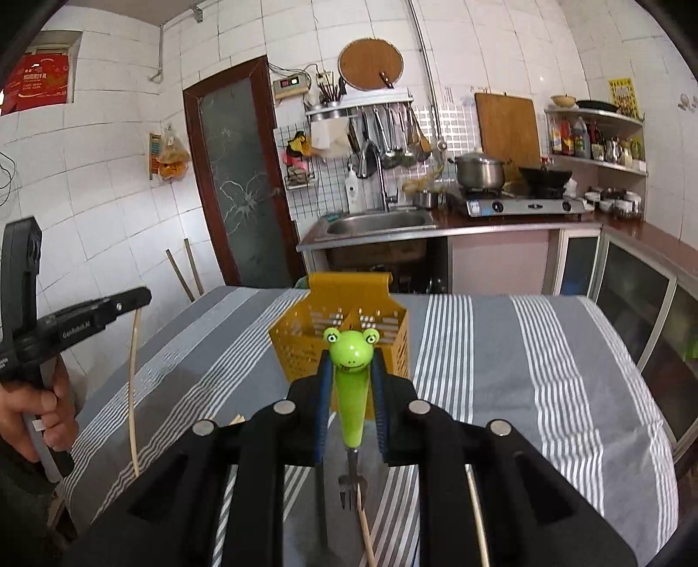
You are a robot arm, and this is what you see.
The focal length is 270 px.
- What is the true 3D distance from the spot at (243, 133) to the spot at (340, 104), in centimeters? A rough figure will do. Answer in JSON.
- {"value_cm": 65}
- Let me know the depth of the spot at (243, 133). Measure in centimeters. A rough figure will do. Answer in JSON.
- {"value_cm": 139}
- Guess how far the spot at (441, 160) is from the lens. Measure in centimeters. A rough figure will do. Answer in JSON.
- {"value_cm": 134}
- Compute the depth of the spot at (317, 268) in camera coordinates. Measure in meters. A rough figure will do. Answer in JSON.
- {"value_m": 1.14}
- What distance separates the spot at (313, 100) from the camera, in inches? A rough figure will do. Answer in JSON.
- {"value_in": 48}
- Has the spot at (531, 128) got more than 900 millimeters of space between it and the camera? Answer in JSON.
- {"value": true}
